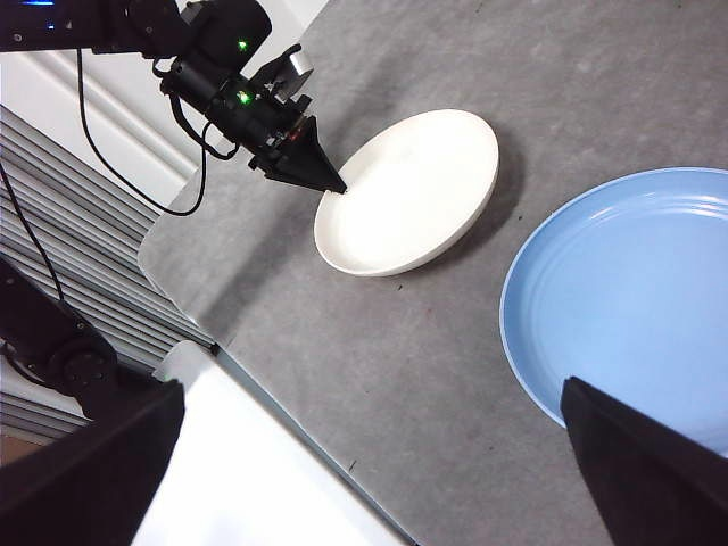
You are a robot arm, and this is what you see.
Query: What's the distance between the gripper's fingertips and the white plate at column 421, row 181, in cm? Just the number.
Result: 40
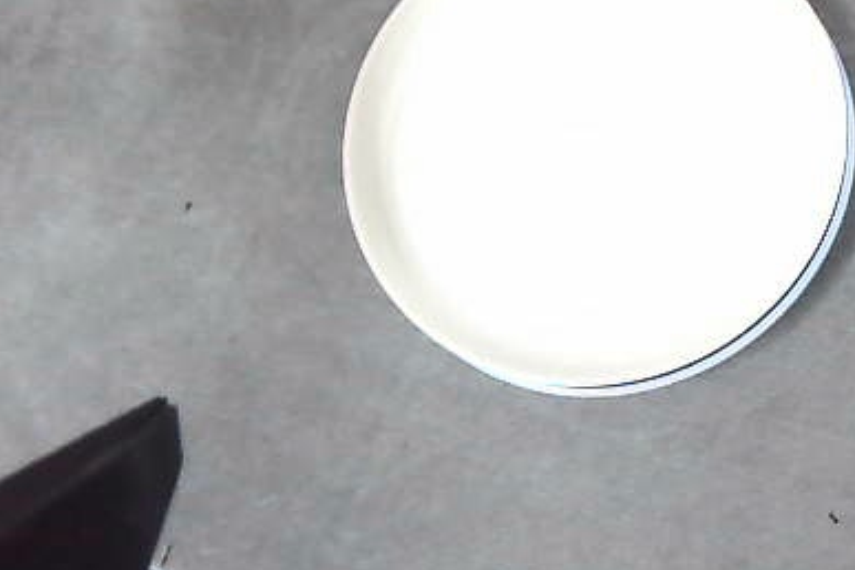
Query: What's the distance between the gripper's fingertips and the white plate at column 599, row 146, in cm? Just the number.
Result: 31
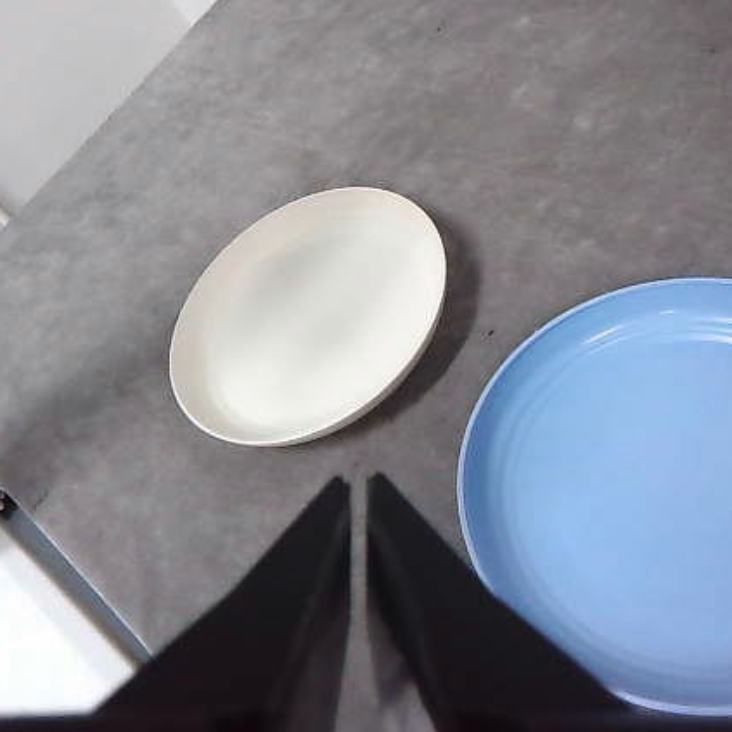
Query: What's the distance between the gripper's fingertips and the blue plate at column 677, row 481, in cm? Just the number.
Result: 28
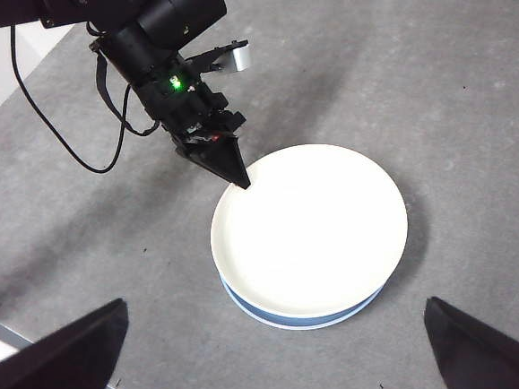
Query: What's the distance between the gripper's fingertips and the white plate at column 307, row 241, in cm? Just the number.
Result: 31
